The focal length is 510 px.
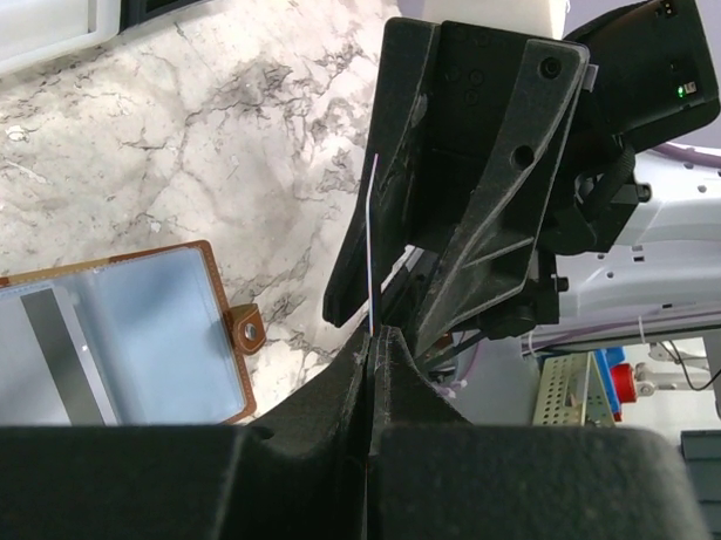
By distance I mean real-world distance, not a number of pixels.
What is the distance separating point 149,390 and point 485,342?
50.4cm

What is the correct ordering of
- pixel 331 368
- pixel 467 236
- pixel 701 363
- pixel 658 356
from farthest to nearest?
pixel 658 356 > pixel 701 363 > pixel 467 236 > pixel 331 368

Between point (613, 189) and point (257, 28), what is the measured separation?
283 millimetres

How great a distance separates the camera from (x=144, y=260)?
259mm

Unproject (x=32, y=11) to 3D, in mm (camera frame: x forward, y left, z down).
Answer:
(205, 126, -100)

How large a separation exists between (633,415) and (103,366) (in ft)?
10.36

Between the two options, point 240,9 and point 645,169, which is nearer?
point 645,169

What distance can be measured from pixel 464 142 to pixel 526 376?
667mm

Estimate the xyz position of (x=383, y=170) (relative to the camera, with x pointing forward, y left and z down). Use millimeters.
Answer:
(194, -9, -38)

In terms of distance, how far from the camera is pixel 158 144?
29.5 centimetres

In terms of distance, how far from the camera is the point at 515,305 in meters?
0.42

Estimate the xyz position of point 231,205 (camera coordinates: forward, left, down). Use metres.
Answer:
(0.334, 0.082, -0.041)

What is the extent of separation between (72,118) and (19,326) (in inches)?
4.16

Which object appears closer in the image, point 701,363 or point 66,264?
point 66,264

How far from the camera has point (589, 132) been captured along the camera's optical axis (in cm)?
27.3

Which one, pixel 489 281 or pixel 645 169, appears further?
pixel 645 169

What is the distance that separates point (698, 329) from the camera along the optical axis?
69.1 centimetres

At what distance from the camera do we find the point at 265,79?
15.28 inches

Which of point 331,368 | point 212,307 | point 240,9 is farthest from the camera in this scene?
point 240,9

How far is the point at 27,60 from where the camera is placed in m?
0.21

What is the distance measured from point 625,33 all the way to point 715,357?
669 millimetres

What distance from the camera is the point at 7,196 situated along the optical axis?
226 millimetres

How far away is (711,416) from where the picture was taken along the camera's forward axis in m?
2.56
